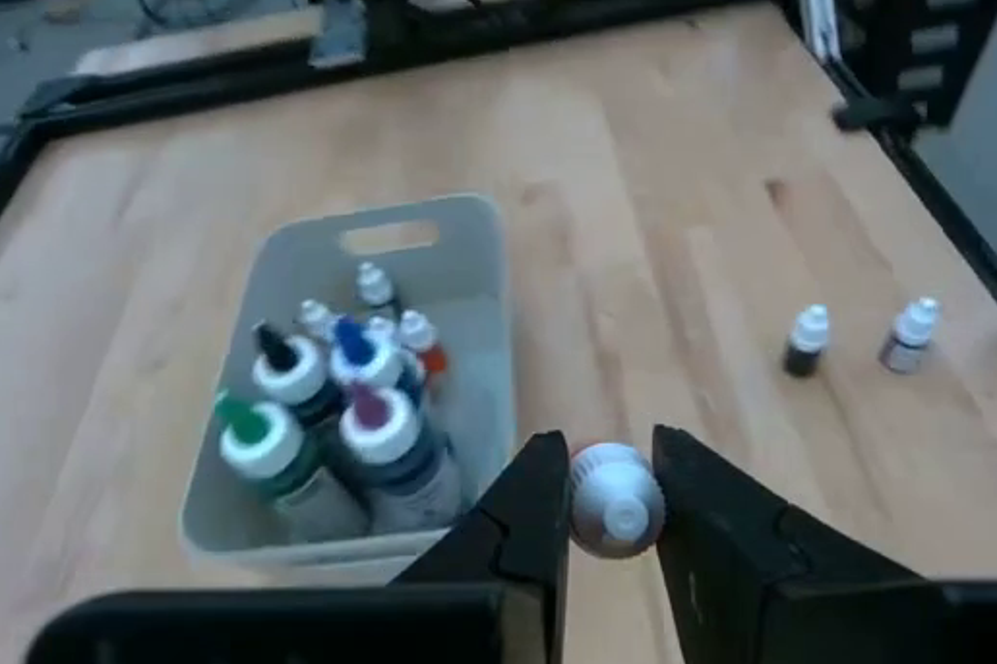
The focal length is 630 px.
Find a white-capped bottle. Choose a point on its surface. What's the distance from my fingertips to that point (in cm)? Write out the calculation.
Where the fingertips would meet: pixel (602, 447), depth ≈ 11.0 cm
White-capped bottle: pixel (614, 488), depth ≈ 9.4 cm
Ahead = object depth − fingertip depth = 9.4 − 11.0 = -1.6 cm
Right of the fingertips ≈ 0.0 cm
Down from the fingertips ≈ 0.4 cm
Total distance = √(ahead² + right² + down²) = √((-1.6)² + 0.0² + 0.4²) = 1.6 cm
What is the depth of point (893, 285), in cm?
38.4
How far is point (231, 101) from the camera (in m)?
0.61
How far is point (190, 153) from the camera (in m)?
0.57
